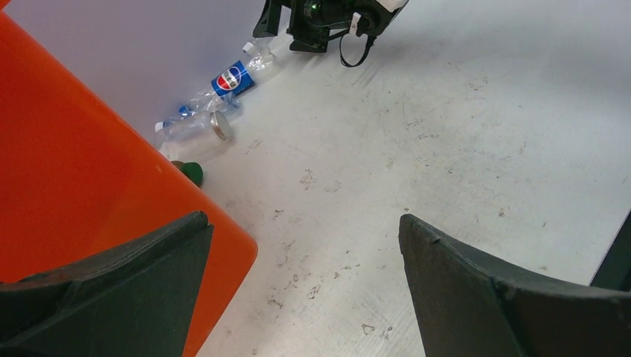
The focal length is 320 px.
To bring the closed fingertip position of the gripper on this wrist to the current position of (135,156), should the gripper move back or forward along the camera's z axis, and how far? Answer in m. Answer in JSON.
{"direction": "forward", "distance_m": 0.120}

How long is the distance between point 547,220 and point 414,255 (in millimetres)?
316

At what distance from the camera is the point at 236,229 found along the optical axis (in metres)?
0.420

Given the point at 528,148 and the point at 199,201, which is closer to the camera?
the point at 199,201

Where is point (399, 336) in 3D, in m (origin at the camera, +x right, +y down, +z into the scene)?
(0.093, 0.165, 0.343)

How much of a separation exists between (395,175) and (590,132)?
0.236m

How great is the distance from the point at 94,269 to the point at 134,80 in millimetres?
627

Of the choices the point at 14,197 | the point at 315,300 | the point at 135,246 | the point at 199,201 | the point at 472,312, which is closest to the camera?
the point at 472,312

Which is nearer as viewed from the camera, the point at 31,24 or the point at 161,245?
the point at 161,245

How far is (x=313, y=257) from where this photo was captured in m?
0.427

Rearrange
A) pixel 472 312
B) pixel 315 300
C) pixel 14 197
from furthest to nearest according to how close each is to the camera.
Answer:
pixel 315 300 > pixel 14 197 > pixel 472 312

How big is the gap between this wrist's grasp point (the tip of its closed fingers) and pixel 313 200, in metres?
0.326

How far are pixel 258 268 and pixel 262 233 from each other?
52 millimetres

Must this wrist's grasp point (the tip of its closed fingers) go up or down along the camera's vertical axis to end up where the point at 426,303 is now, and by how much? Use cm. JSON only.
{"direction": "down", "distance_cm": 2.5}

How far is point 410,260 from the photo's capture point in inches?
5.17

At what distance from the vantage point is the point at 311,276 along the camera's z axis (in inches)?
16.32

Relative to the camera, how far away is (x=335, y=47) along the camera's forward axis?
0.649 metres

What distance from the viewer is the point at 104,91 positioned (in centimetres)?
57.3

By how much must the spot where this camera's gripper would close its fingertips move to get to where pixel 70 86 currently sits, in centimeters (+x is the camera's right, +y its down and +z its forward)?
(-16.2, -8.3, 6.9)

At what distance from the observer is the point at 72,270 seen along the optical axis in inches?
3.18

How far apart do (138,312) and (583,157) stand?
1.533ft

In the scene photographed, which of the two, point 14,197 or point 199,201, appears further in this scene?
point 199,201

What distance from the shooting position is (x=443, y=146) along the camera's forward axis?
0.446 m

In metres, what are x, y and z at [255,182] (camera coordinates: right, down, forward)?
(-0.096, 0.000, 0.533)

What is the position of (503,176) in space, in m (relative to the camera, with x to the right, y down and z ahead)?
(0.234, -0.007, 0.395)

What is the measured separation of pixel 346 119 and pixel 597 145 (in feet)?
1.083

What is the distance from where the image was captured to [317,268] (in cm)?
41.7
